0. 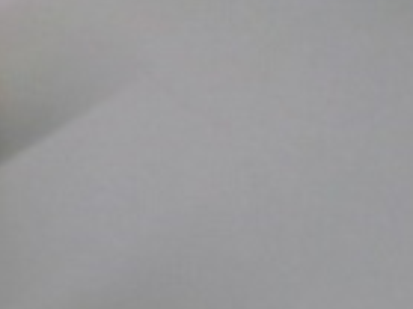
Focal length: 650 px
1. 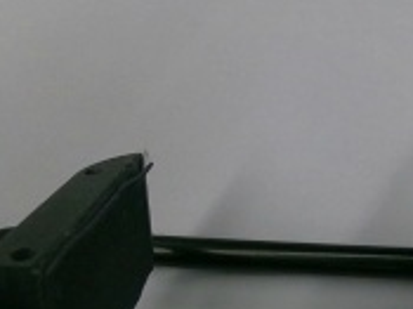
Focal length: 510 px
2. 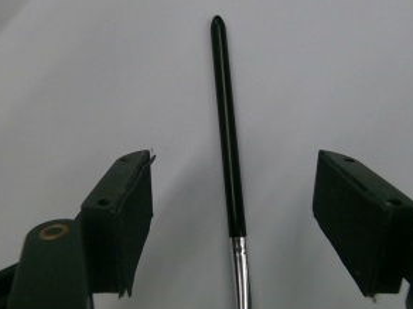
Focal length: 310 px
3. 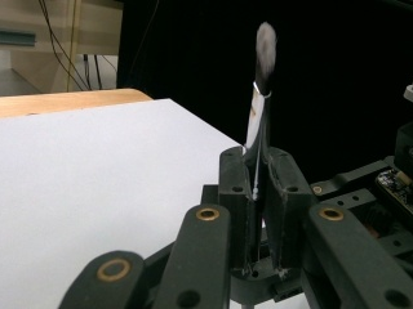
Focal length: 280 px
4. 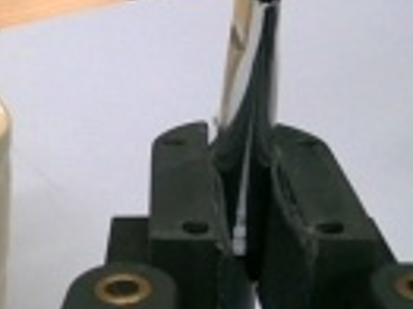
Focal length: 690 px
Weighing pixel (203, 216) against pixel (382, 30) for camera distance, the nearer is pixel (203, 216).
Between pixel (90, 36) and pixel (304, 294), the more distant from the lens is pixel (90, 36).
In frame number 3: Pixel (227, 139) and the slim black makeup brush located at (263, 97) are four hundred forty-five millimetres apart.
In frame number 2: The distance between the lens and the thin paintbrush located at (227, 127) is one hundred forty millimetres.
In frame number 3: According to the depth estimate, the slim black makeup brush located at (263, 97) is eighty-three millimetres from the camera.
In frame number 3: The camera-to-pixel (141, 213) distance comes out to three hundred eight millimetres.
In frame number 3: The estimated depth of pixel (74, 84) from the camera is one thousand six hundred six millimetres.
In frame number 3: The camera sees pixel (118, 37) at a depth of one thousand six hundred sixty-six millimetres.
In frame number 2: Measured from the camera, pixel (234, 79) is one hundred forty-five millimetres away.
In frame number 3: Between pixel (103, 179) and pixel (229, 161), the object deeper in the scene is pixel (103, 179).
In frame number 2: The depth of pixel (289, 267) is one hundred thirty-two millimetres.
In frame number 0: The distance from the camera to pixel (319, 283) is two hundred thirty-one millimetres.
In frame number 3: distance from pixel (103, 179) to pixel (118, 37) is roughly one thousand five hundred sixty millimetres
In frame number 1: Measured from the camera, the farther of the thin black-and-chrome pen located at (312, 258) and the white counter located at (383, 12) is the white counter.
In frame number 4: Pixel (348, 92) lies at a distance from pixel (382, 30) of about one hundred two millimetres.
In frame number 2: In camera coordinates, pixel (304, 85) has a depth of one hundred forty-four millimetres.
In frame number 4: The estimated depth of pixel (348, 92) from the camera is four hundred sixty millimetres.
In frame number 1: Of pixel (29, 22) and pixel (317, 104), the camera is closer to pixel (317, 104).
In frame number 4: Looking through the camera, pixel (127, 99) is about four hundred six millimetres away.
